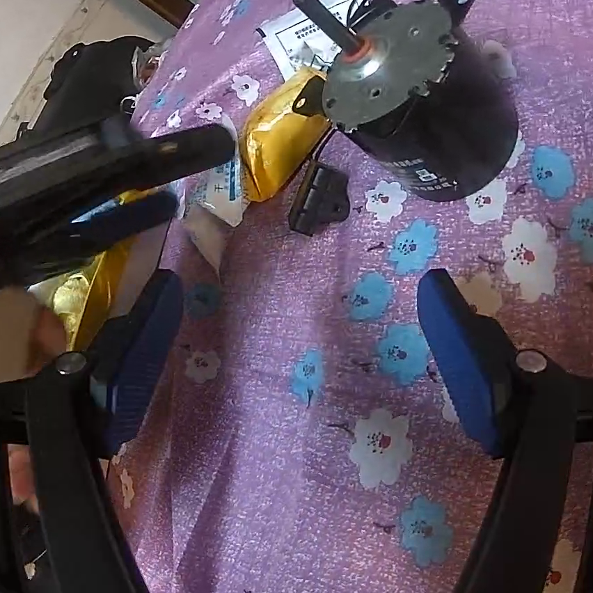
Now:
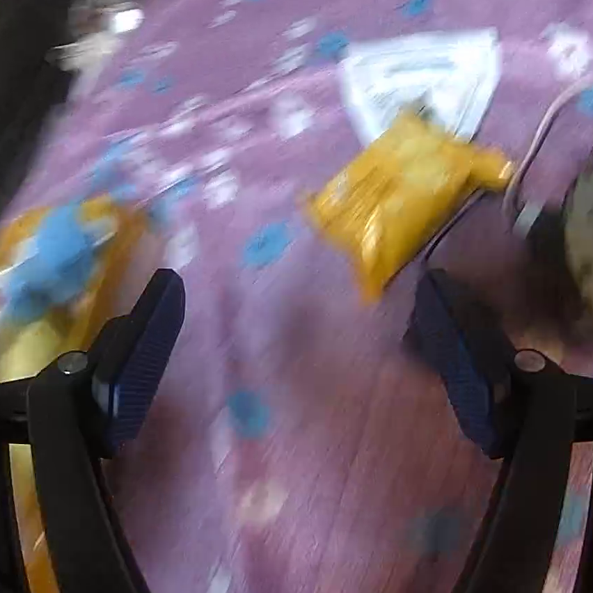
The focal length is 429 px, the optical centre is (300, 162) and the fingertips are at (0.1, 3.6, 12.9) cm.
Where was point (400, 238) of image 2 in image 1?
[276, 149]
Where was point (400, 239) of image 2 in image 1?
[276, 149]
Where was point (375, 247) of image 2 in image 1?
[255, 160]
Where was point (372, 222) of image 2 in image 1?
[253, 140]
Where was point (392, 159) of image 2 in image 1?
[276, 96]
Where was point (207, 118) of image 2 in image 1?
[189, 110]
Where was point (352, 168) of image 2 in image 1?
[255, 110]
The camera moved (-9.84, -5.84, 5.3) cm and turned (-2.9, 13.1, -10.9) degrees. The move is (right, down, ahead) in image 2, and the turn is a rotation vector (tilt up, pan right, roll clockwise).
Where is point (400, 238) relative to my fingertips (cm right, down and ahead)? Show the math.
In image 1: (276, 149)
Lens distortion: small
With the camera's turn undone = (276, 149) rotated by (2.9, -13.1, 10.9) degrees = (180, 112)
Shift in x = 180 - 400 = -220 px
Pixels from centre = 180 - 300 = -120 px
Depth = (focal length × move right - pixels from centre × move ahead) / shift = (429 × (-9.84) - (-120) × 5.3) / (-220) = (-4221.36 - (-636)) / (-220) = -3585.36 / (-220) = 16.3 cm
Right of the camera ≈ 3.9 cm
Down from the camera ≈ 3.0 cm
From the fingertips = (right, down, depth) - fingertips = (3.9, 3.0, 16.3) - (0.1, 3.6, 12.9) = (3.8, -0.6, 3.4) cm
Between the fingers? no
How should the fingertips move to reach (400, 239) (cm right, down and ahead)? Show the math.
In image 1: (276, 149)
Lens distortion: small
With the camera's turn undone = (276, 149) rotated by (2.9, -13.1, 10.9) degrees = (180, 112)
Shift in x = 180 - 400 = -220 px
Pixels from centre = 180 - 300 = -120 px
Depth = (focal length × move right - pixels from centre × move ahead) / shift = (429 × (-9.84) - (-120) × 5.3) / (-220) = (-4221.36 - (-636)) / (-220) = -3585.36 / (-220) = 16.3 cm
Right of the camera = (x - centre x) × depth / focal length = (400 - 300) × 16.3 / 429 = 3.8 cm
Down from the camera = (y - centre y) × depth / focal length = (239 - 162) × 16.3 / 429 = 2.9 cm
From the fingertips = (right, down, depth) - fingertips = (3.8, 2.9, 16.3) - (0.1, 3.6, 12.9) = (3.7, -0.7, 3.4) cm
Between the fingers? no
